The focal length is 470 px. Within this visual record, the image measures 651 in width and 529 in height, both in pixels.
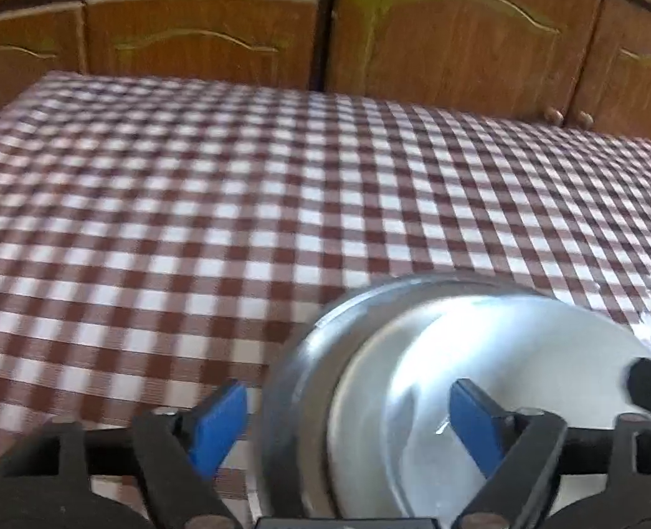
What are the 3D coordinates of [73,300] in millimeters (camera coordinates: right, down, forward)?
(-155, 20, 254)

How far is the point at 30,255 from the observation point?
275mm

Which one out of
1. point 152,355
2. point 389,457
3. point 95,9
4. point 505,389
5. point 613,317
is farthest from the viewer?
point 95,9

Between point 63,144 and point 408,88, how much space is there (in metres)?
0.47

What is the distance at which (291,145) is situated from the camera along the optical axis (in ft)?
1.33

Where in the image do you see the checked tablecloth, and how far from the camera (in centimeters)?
(227, 207), 33.3 centimeters

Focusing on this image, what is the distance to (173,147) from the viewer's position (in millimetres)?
389

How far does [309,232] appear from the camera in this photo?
0.32 m

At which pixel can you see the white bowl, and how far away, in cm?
(506, 356), 16.5 cm

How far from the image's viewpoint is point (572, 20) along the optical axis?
535 mm

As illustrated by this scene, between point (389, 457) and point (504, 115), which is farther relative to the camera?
point (504, 115)

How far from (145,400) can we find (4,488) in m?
0.16

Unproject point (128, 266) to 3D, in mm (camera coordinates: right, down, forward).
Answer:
(-127, 1, 279)

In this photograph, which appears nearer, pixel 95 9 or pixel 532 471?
pixel 532 471

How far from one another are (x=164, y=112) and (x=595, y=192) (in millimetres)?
458

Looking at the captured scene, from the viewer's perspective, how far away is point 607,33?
0.54m

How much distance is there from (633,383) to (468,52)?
57.9cm

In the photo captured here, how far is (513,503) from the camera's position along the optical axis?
0.06 m

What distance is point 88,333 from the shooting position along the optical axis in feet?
0.78
